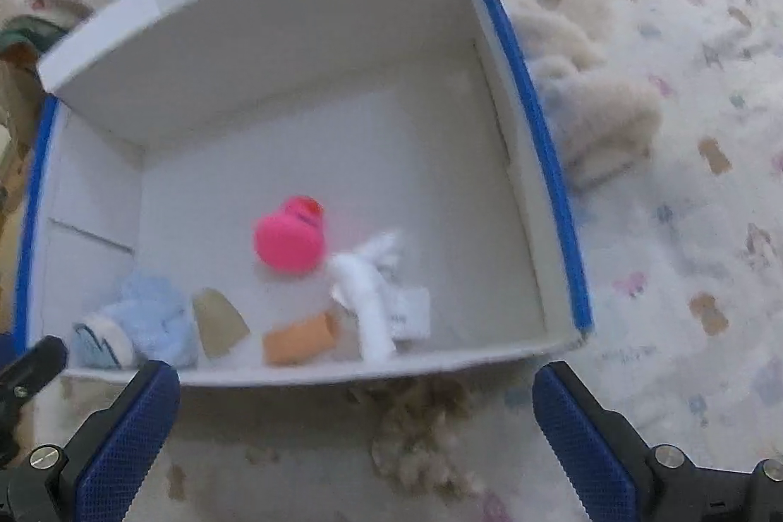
The real-world distance between the white plush at <373, 301> and the beige fluffy plush at <581, 72> is approximately 7 inches.
The pink toy at <288, 238> has a width of 2 inches.
Comparing the brown curly plush at <422, 435> and the pink toy at <288, 238>, the smaller distance from the camera belongs to the brown curly plush.
Looking through the camera, the light blue plush at <137, 326> is about 11 inches away.
